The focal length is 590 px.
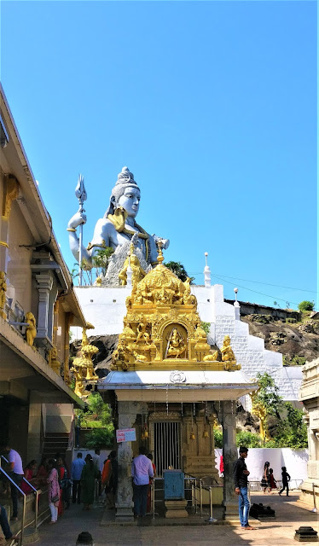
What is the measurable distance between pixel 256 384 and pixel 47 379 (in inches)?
197

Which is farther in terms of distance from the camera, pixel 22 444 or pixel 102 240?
pixel 102 240

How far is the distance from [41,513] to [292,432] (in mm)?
20005

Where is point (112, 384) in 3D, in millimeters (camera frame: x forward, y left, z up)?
(12867, 1024, -2408)

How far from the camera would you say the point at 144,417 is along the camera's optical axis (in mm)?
15883

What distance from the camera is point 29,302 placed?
15.1m

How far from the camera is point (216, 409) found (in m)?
13.7

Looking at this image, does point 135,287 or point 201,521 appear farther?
point 135,287

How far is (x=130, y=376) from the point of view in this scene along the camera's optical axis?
44.2ft

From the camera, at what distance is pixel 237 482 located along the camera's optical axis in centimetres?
1154

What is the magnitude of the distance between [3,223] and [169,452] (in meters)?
7.87

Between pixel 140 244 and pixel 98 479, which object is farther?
pixel 140 244

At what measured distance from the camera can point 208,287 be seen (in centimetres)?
4644

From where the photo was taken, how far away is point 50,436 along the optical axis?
21.5 m

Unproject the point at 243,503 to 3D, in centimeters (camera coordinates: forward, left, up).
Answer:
(1164, -164, -452)

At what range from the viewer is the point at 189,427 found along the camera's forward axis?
16078 mm

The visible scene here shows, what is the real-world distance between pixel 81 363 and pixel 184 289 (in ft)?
51.3

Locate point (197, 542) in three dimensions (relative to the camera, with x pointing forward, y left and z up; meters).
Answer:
(10.22, -0.65, -4.62)

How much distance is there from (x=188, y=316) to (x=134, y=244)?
38.4m

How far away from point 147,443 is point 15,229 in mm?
6679

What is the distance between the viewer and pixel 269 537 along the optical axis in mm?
10562

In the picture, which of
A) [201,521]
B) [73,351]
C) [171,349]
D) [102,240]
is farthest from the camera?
[102,240]

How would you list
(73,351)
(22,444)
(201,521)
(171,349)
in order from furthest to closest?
1. (73,351)
2. (22,444)
3. (171,349)
4. (201,521)
